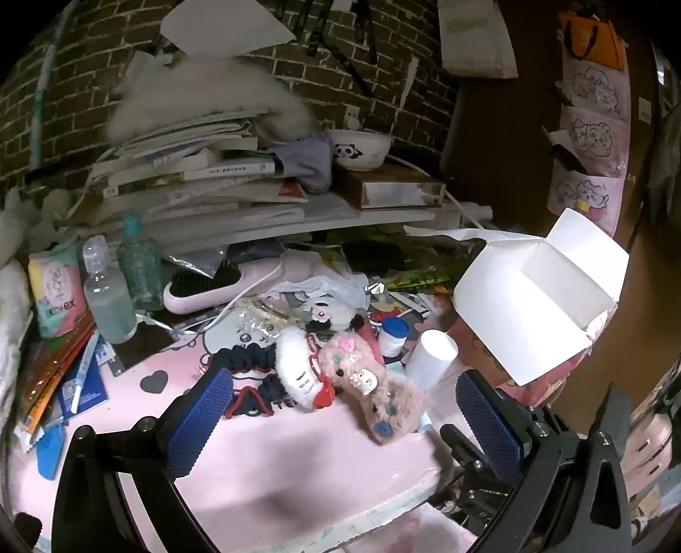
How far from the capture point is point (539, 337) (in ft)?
0.55

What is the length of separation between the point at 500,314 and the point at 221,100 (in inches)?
18.88

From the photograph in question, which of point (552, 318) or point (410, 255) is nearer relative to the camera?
point (552, 318)

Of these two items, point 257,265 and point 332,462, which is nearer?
point 332,462

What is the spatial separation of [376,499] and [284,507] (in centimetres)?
6.8

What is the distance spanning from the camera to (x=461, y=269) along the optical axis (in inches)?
15.93

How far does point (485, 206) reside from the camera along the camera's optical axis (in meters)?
0.56

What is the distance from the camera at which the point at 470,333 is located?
11.35 inches

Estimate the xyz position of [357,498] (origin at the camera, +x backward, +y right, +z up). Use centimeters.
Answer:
(-14.4, 1.3, -16.0)

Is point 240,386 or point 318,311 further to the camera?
point 318,311

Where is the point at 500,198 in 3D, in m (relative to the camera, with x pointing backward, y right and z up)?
(-0.618, 0.436, 0.220)

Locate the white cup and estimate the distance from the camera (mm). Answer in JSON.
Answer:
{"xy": [430, 357], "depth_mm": 221}

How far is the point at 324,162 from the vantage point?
385 mm

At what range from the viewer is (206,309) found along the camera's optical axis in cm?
28.1

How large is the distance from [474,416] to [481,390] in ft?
0.04

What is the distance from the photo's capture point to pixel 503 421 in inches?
2.60

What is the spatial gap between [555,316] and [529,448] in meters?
0.17

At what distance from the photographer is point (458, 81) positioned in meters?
0.67
